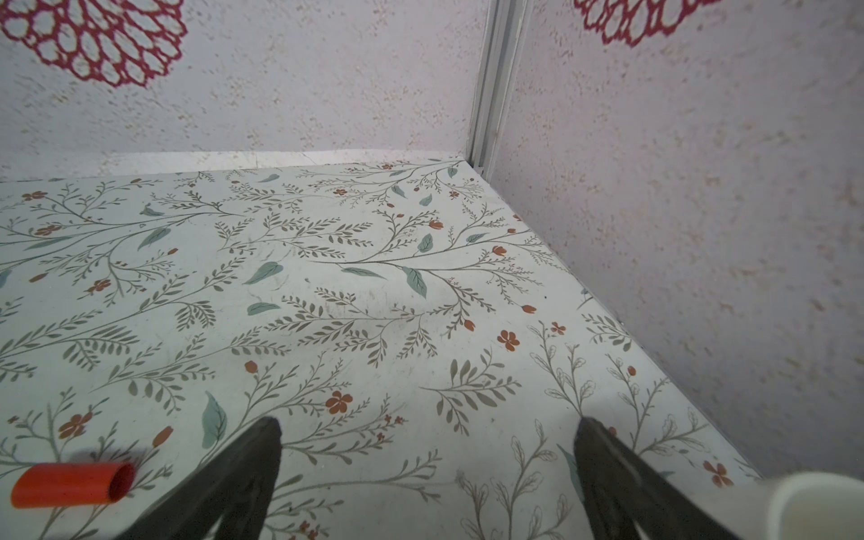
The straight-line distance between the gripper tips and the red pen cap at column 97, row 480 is 0.159 metres.
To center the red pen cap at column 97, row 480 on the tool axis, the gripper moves 0.148 metres left and 0.055 metres down.
